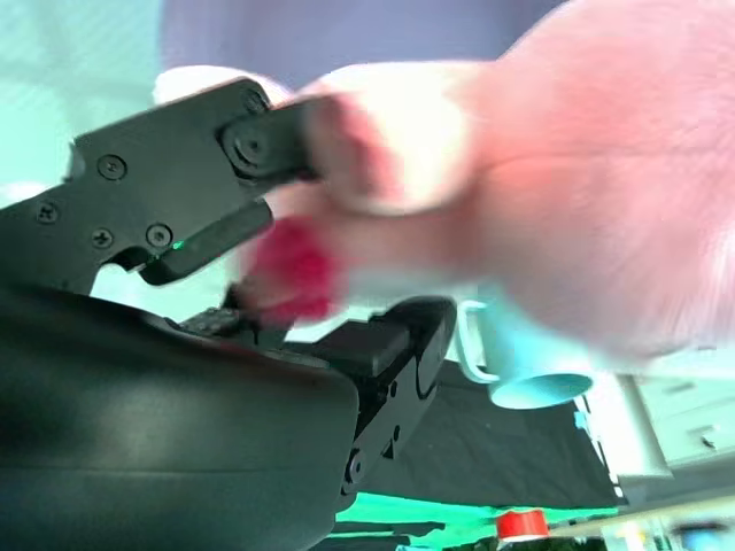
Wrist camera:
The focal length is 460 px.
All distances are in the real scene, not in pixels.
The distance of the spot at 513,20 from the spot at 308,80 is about 9.9 centimetres.
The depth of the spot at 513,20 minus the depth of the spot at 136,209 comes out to 12.4 centimetres.
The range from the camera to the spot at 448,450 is 81.4 centimetres.
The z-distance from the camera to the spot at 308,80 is 22.4 centimetres.
